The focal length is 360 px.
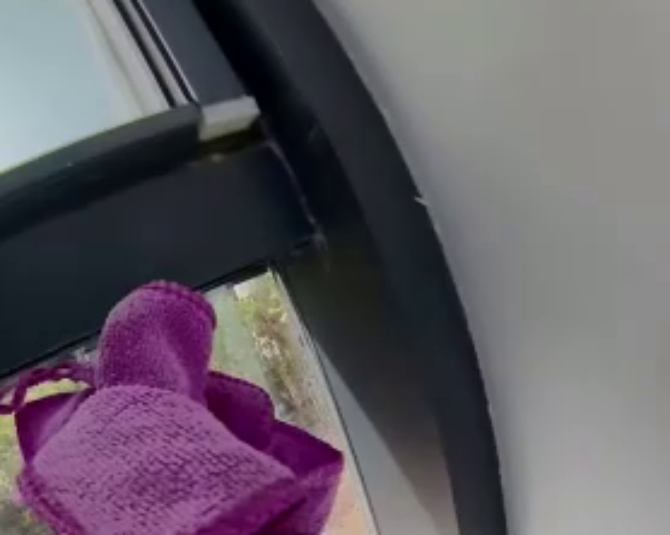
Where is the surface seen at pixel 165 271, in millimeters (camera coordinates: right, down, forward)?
(-97, -1, 196)

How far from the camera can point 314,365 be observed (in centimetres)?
30.9

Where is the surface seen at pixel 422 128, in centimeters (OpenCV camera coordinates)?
(5.3, -8.0, 22.5)

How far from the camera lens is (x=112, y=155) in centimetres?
17.6

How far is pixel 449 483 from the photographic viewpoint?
23.7 centimetres

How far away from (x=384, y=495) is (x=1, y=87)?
1.525 ft

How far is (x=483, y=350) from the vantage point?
0.801ft

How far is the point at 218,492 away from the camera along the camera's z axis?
0.182ft

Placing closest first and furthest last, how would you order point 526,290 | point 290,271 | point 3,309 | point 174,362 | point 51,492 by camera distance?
point 51,492
point 174,362
point 3,309
point 526,290
point 290,271

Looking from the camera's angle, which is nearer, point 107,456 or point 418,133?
point 107,456

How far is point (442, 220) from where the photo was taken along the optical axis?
237 millimetres

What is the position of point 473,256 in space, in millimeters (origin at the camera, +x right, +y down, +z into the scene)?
(82, -8, 230)

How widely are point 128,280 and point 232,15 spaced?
18.3cm

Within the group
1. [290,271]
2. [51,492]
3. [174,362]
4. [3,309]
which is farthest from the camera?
[290,271]

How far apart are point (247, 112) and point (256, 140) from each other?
0.021 metres

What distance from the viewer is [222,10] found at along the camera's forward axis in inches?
8.52

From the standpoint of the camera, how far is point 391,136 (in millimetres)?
234

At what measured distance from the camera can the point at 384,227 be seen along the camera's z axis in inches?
8.92

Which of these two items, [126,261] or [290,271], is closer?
[126,261]

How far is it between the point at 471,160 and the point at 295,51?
0.384 ft

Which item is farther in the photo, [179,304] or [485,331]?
[485,331]

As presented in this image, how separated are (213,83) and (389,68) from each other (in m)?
0.105

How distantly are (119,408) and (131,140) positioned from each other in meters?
0.171
